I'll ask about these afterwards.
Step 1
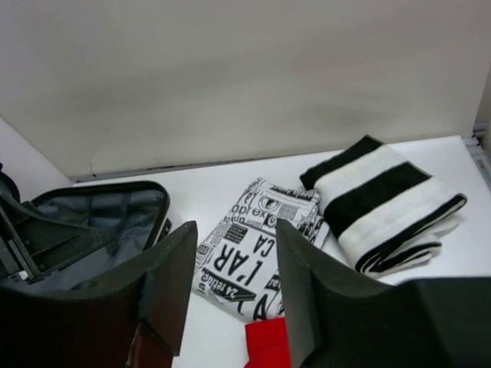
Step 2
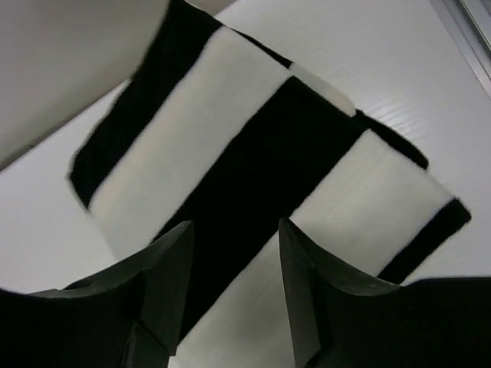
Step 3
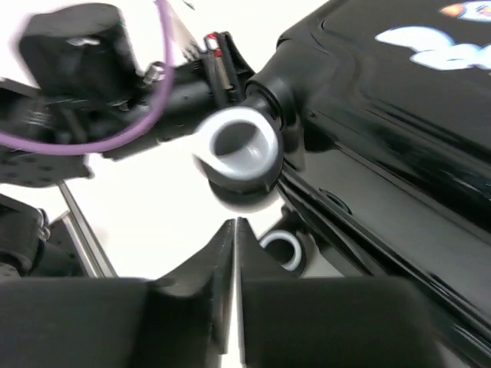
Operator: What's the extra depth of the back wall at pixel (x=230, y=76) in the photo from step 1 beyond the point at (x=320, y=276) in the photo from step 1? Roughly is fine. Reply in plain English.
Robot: The depth gap between the point at (x=320, y=276) in the photo from step 1 and the farther back wall at pixel (x=230, y=76) in the photo from step 1 is 0.57 m.
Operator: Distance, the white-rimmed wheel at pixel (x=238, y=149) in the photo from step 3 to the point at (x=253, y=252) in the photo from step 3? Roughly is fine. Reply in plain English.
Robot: The point at (x=253, y=252) in the photo from step 3 lies at a distance from the white-rimmed wheel at pixel (x=238, y=149) in the photo from step 3 of about 0.10 m.
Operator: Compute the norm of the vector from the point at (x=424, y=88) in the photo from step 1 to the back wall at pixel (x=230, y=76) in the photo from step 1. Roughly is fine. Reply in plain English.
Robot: The 3D distance between the point at (x=424, y=88) in the photo from step 1 and the back wall at pixel (x=230, y=76) in the photo from step 1 comes to 0.40 m.
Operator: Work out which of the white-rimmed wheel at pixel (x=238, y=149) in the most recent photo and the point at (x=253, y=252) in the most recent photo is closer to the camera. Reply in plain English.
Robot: Between the white-rimmed wheel at pixel (x=238, y=149) in the most recent photo and the point at (x=253, y=252) in the most recent photo, the one that comes first in depth is the point at (x=253, y=252) in the most recent photo.
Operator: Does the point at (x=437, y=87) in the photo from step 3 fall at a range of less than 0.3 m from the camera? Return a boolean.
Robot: true
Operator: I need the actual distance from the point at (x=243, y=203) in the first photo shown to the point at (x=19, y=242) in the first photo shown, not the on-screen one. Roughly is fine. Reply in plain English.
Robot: In the real scene, the point at (x=243, y=203) in the first photo shown and the point at (x=19, y=242) in the first photo shown are separated by 0.42 m, point to point.
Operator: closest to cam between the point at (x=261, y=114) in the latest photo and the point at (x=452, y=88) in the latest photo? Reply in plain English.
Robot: Comparing the point at (x=261, y=114) in the latest photo and the point at (x=452, y=88) in the latest photo, the smaller distance from the camera belongs to the point at (x=452, y=88) in the latest photo.
